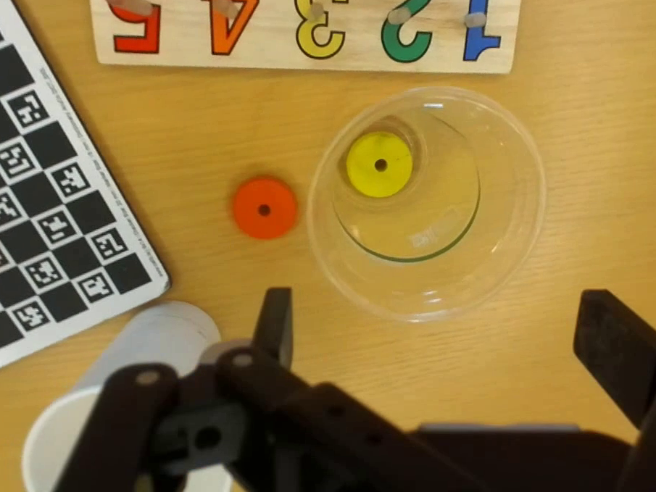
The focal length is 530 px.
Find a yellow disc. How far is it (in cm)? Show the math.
Location: (370, 179)
Edges: (345, 164), (413, 164)
Size in pixels = 413 − 345 = 68 px
Real size ≈ 3.9 cm
Depth = focal length × real size ÷ size in pixels = 530 × 3.9 ÷ 68 = 30.4 cm
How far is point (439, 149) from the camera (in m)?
0.309
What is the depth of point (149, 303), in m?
0.322
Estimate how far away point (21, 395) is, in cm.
33.5
